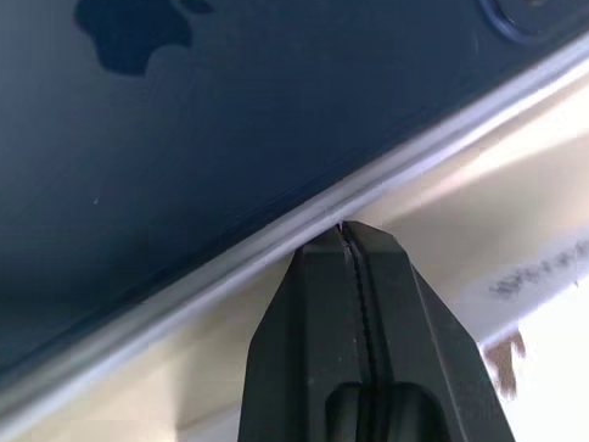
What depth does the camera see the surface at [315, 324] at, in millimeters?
65 mm.
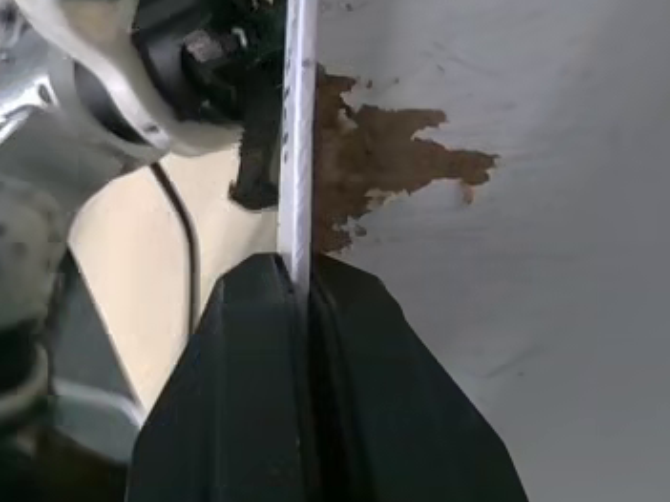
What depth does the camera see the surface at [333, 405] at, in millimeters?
71 mm.
